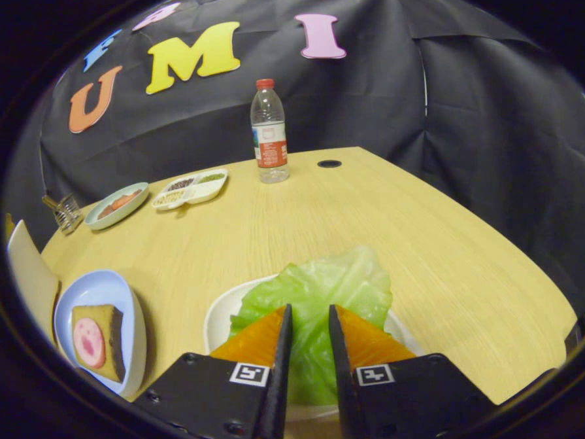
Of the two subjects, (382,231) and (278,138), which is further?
(278,138)

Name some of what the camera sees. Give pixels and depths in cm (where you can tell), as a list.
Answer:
- white tray (217, 320): 15.2 cm
- small bowl (116, 205)
- desk (418, 245): 21.1 cm
- divided dish (191, 188): 41.7 cm
- pale blue plate (111, 290)
- water bottle (269, 133)

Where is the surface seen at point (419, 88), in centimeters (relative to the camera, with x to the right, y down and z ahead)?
(45.6, -58.4, 53.3)

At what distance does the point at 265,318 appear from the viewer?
0.125 meters

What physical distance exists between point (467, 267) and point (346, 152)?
1.662 ft

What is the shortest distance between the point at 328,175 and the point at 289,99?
16.75 inches

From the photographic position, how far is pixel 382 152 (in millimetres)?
731

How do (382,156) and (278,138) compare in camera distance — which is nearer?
(278,138)

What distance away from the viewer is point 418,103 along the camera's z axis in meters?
0.571

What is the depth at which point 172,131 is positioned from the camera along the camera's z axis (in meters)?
0.588

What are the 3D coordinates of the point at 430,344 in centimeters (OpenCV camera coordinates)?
(10.2, 11.2, 10.7)

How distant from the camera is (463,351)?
0.088 meters

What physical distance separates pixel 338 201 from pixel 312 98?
21.49 inches

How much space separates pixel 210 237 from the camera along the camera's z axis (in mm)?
276

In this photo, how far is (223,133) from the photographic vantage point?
643mm

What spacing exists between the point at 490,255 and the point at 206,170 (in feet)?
2.209

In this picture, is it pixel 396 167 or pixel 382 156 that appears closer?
pixel 396 167

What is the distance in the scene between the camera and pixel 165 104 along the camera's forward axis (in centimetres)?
52.7
